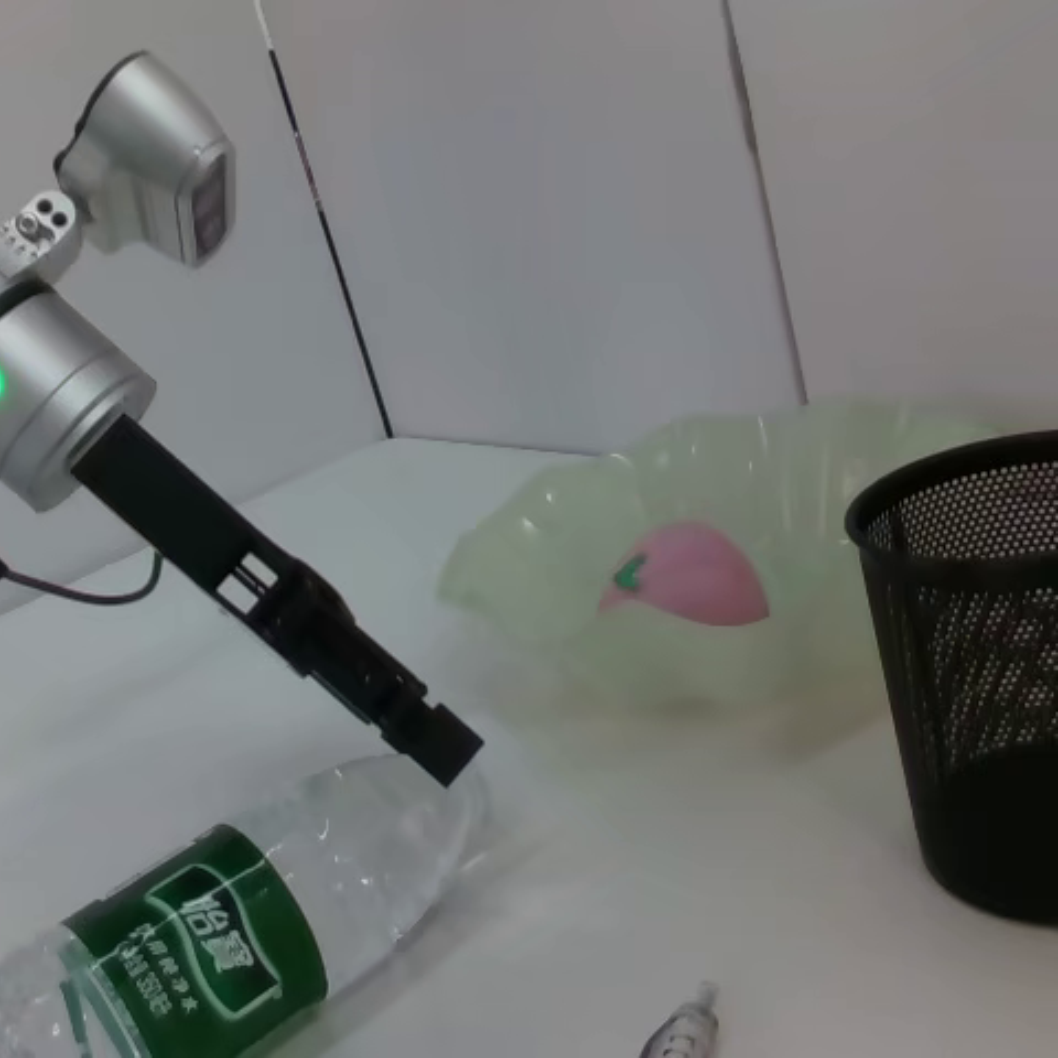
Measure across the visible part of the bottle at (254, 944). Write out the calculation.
Real size: about 5.7 cm
Opposite edges: (192, 842), (296, 1013)
Size in the image = sqrt((296 - 192)^2 + (1013 - 842)^2) = 200 px
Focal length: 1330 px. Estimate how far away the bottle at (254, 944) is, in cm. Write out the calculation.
Depth = focal length * real size / size in the image = 1330 * 5.7 / 200 = 37.9 cm
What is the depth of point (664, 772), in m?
0.463
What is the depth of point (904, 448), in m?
0.556
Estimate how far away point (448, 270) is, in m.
0.845
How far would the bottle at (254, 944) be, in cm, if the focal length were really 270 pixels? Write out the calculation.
Depth = focal length * real size / size in the image = 270 * 5.7 / 200 = 7.7 cm
